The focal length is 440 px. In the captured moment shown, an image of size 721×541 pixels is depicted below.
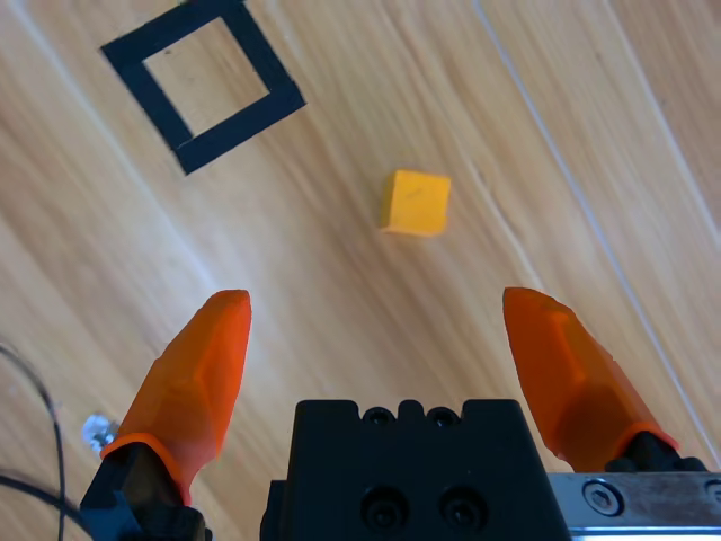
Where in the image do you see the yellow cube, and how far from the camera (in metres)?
[417, 202], 0.302 metres

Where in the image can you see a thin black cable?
[35, 383]

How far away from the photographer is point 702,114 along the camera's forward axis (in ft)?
1.221

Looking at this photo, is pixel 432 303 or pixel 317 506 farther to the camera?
pixel 432 303

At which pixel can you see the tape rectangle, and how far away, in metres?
(245, 134), 0.319 metres

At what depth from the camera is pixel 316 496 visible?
6.9 centimetres

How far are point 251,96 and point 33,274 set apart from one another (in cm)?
19.8

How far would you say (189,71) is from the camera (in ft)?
1.016

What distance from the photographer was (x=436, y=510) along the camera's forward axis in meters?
0.067

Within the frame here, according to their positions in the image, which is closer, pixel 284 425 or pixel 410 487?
pixel 410 487

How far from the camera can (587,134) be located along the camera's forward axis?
0.358 metres

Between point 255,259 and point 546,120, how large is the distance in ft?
0.839

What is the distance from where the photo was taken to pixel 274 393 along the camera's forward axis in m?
0.337

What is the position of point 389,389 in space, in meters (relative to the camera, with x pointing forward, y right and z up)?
(0.351, 0.023, -0.087)

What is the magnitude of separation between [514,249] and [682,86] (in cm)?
20.1

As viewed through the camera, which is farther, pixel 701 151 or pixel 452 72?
pixel 701 151

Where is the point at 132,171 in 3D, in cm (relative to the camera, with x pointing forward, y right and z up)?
(30.9, -16.1, 7.6)

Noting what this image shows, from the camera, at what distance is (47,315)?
308 mm

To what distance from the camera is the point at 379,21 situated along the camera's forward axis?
326 mm

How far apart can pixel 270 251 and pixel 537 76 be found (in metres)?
0.252
